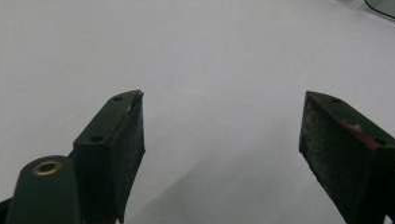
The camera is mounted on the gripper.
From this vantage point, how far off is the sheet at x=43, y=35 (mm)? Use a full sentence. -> Measured from the camera, the sheet at x=43, y=35 is 186 millimeters away.
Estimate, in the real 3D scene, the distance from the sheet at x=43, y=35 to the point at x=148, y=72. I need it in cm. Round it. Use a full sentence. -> The vector from the sheet at x=43, y=35 to the point at x=148, y=72 has a length of 8 centimeters.
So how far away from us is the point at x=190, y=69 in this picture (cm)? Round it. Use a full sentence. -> The point at x=190, y=69 sits 16 centimeters from the camera.
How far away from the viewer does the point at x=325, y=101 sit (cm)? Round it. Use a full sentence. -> Looking through the camera, the point at x=325, y=101 is about 9 centimeters away.
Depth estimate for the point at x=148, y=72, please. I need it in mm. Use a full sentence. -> The point at x=148, y=72 is at a depth of 162 millimeters.
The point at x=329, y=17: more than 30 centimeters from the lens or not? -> No.
